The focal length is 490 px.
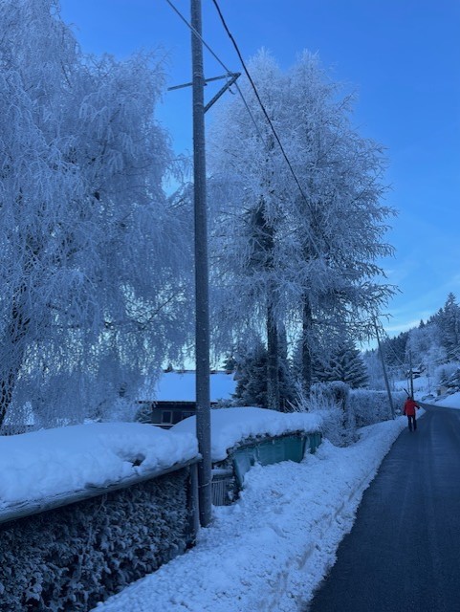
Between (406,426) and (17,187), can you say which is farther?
(406,426)

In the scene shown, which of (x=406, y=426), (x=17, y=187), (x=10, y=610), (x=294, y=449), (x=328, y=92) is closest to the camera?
(x=10, y=610)

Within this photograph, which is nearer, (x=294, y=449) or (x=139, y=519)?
(x=139, y=519)

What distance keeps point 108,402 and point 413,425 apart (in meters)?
19.9

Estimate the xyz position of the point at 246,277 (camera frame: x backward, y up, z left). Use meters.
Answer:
(-15.38, 0.88, -0.51)

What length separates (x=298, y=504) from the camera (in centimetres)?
658

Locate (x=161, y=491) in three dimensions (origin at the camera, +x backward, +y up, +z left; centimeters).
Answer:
(-494, -185, 69)

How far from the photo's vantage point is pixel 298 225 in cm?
1633

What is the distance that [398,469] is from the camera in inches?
466

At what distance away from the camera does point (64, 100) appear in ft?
25.0

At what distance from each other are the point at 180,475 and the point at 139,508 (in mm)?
989

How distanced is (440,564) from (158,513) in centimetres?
297

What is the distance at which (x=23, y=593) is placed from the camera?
308 centimetres

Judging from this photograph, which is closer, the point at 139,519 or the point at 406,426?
the point at 139,519

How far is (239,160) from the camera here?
15984mm

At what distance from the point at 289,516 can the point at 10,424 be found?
438cm

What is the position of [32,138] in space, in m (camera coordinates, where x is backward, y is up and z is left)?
(-6.41, 2.18, 2.57)

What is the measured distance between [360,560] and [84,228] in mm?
5375

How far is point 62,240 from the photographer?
6.86 m

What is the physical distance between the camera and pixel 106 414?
8570 mm

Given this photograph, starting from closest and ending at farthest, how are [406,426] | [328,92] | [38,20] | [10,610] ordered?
[10,610] < [38,20] < [328,92] < [406,426]

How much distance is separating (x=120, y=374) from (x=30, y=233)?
2590 millimetres

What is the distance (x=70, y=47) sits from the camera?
810 centimetres
